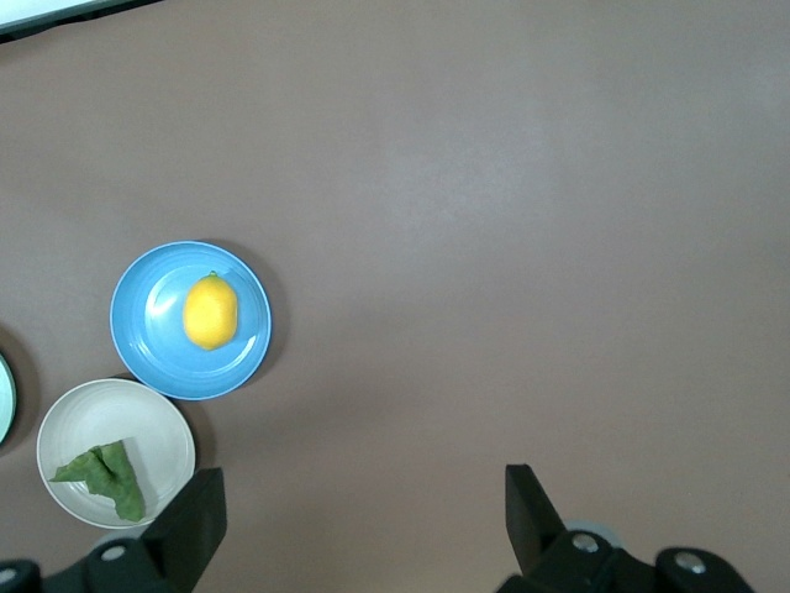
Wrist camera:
- I'm trying to aim at the lemon at <212, 303> — tell me the sideways and up/down shift. (Unit: mm) Positive means right and up.
= [-199, +9]
- Advance the TCP 500 mm along its approach direction: would it remain short of the lemon at <212, 303>?
= Nope
